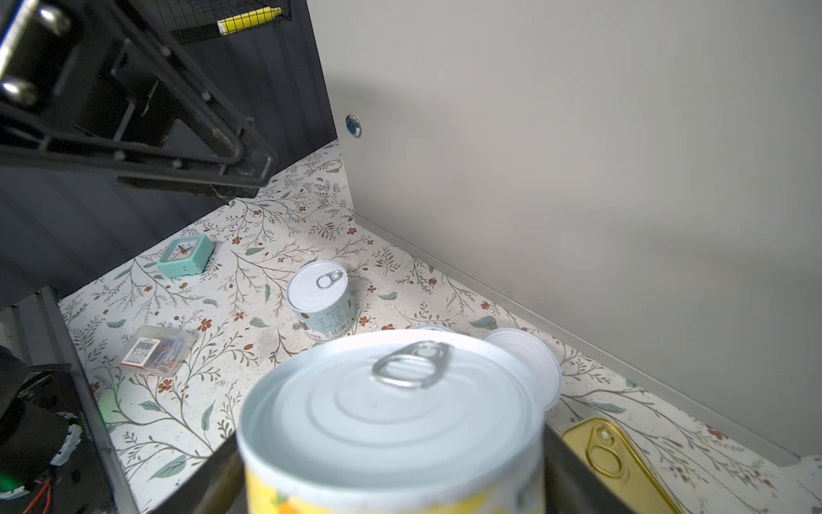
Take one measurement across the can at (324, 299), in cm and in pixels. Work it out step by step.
Actual span: about 6.5 cm
Edges: (293, 310), (349, 292)
Apparent span = sqrt((349 - 293)^2 + (310 - 292)^2) = 59 px
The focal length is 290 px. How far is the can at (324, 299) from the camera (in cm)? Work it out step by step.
Distance = focal length * actual span / apparent span = 290 * 6.5 / 59 = 31.9 cm
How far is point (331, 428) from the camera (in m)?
0.07
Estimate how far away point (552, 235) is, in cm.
26.9
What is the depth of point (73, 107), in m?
0.09
